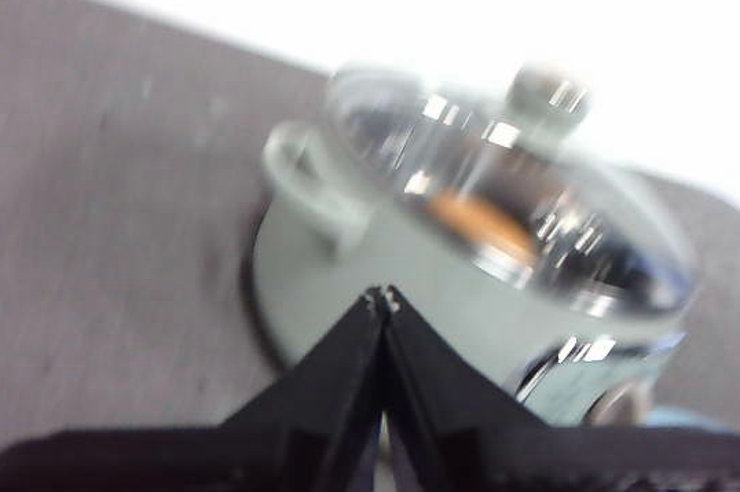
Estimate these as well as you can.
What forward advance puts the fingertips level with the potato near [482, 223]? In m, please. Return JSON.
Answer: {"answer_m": 0.218}
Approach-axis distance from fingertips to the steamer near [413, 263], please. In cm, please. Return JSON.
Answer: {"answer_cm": 13.5}
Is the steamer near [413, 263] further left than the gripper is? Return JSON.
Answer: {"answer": false}
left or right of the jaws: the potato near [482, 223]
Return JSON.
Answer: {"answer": "right"}
